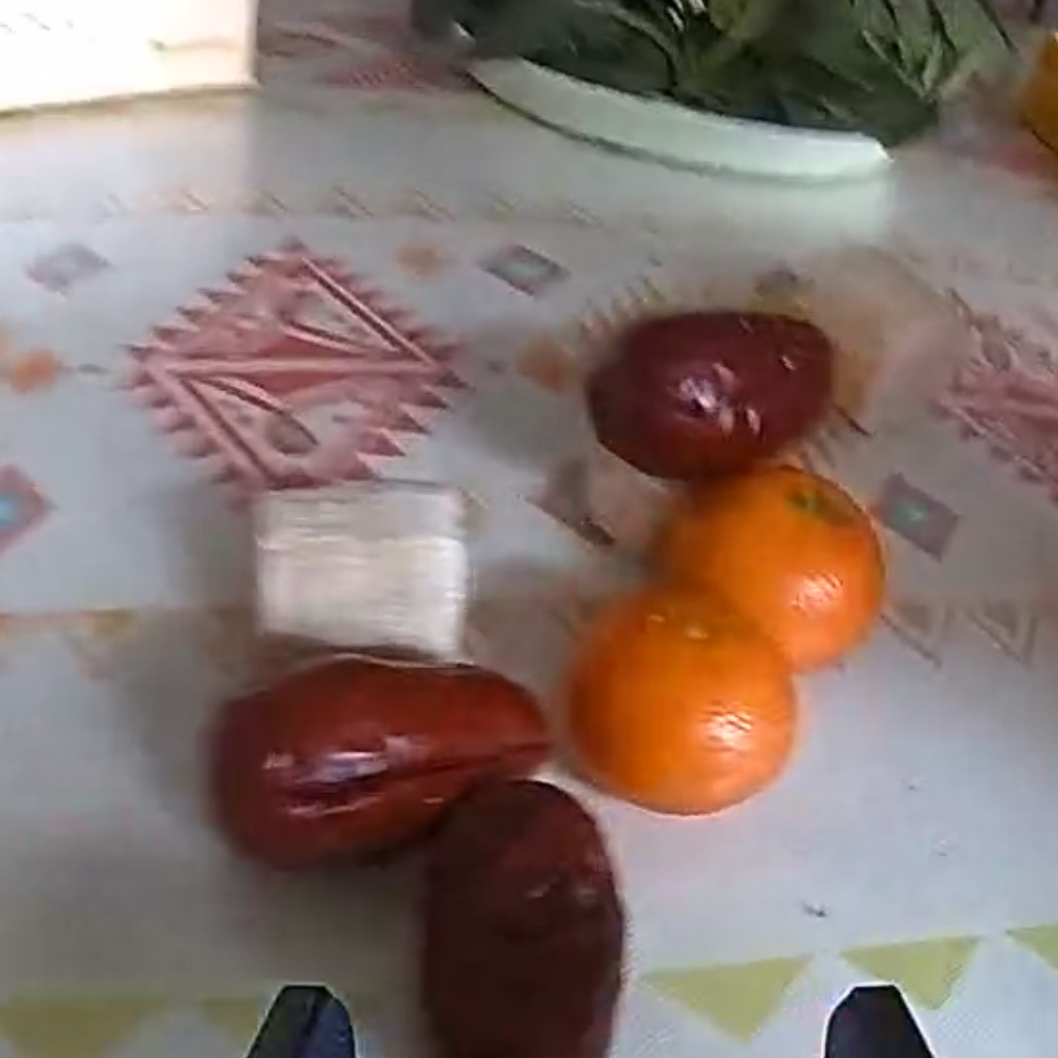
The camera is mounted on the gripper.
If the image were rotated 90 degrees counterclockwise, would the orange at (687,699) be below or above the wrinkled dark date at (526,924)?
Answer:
above
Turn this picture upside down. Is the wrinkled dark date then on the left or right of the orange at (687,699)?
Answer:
right
